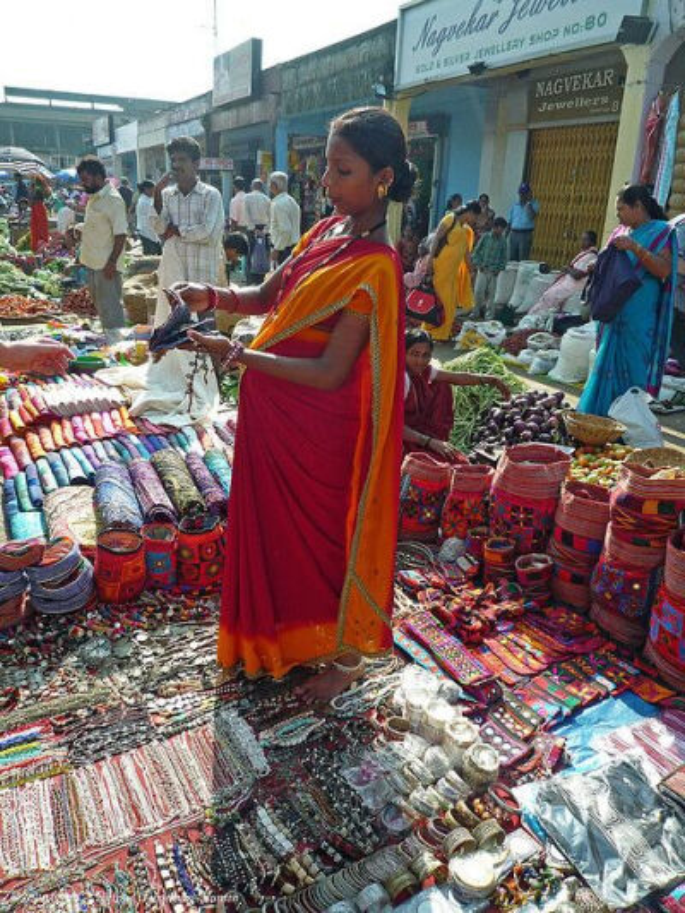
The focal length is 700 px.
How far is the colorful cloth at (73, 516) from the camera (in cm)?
373.6
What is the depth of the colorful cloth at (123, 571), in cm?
304.1
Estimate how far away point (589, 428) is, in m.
4.230
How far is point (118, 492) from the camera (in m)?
3.619
